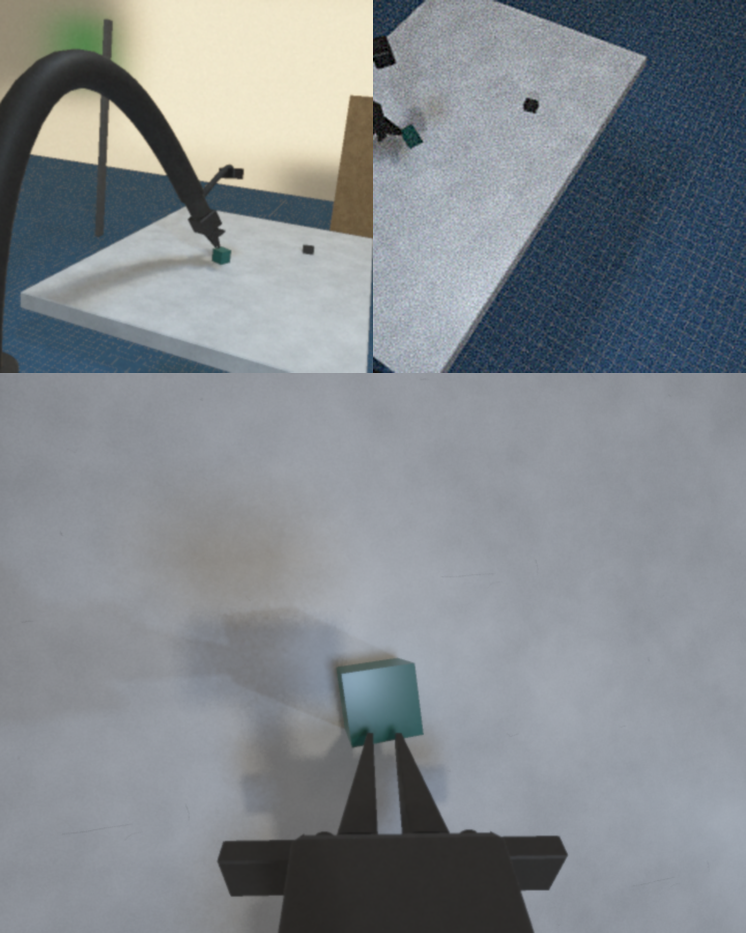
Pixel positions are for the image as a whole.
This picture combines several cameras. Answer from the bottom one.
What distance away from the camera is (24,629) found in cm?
14.8

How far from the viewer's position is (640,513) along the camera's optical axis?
189mm

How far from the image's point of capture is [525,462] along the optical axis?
17.8cm

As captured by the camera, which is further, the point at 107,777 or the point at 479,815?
the point at 479,815

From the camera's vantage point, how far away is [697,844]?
8.14 inches

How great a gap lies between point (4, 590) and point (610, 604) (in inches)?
10.21

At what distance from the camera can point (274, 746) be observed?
0.546 ft

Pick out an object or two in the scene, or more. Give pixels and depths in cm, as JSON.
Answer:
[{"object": "cube", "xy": [380, 700], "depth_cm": 14.4}]

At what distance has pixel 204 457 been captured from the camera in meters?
0.155

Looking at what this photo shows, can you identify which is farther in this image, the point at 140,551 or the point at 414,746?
the point at 414,746

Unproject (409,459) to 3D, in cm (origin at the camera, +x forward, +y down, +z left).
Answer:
(16.9, -8.4, -1.6)

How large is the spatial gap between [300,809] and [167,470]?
0.150 m

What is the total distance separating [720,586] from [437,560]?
0.501ft

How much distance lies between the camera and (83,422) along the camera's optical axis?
147 mm

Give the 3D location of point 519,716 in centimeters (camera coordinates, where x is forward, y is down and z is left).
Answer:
(18.5, 3.0, -7.0)

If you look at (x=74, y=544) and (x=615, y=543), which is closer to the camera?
(x=74, y=544)

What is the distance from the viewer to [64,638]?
0.151 m

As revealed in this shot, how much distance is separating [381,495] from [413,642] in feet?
0.214
